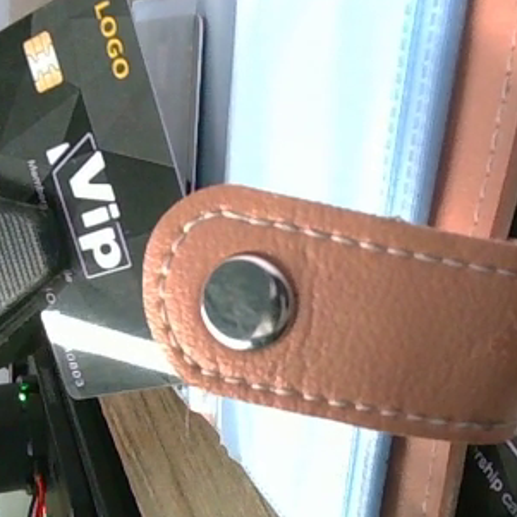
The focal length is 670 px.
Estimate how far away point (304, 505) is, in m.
0.12
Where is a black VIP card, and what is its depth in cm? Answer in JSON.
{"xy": [60, 93], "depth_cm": 14.4}
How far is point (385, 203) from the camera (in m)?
0.09
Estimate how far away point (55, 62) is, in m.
0.14
